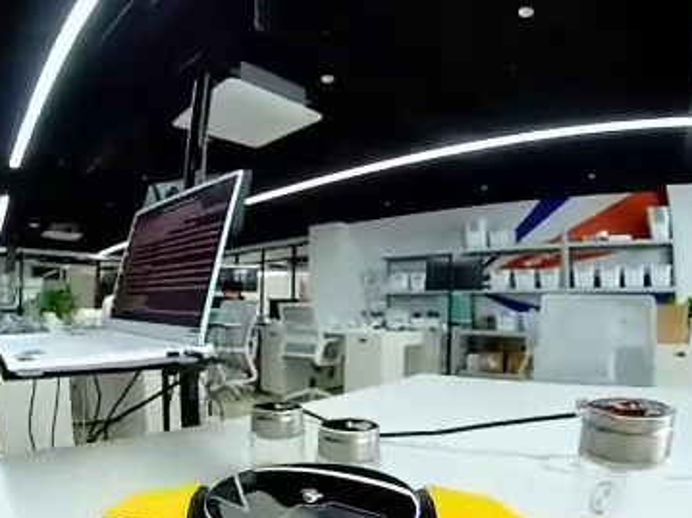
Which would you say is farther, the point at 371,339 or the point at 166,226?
the point at 371,339

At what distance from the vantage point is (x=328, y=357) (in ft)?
12.219

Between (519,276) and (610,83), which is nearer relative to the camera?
(610,83)

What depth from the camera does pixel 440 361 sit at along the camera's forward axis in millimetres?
4128

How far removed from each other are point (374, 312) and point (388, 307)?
206 mm

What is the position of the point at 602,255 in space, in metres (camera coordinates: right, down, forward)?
(3.033, -0.133, 4.113)

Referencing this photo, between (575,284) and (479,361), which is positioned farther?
(479,361)

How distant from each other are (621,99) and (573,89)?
1.657 ft

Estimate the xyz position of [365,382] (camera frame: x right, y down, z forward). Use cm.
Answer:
(17.0, 103.2, 330.0)

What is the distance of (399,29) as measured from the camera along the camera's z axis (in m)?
2.498

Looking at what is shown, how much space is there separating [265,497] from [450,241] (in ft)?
17.418

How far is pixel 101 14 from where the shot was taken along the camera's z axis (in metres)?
1.871

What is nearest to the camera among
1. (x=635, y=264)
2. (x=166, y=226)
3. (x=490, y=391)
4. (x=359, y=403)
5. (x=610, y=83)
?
(x=166, y=226)

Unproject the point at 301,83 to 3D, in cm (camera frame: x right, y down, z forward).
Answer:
(-34.5, -148.0, 316.6)

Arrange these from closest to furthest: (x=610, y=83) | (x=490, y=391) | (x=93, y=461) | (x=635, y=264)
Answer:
1. (x=93, y=461)
2. (x=490, y=391)
3. (x=610, y=83)
4. (x=635, y=264)

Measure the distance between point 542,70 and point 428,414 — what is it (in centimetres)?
309.5

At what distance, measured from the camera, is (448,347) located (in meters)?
3.918

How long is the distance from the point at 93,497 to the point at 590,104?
13.160ft

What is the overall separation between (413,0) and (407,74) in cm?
83.9

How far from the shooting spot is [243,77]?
266.3 centimetres

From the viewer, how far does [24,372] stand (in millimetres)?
293

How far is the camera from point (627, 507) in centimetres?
13.3

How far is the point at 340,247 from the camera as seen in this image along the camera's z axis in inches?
216.48
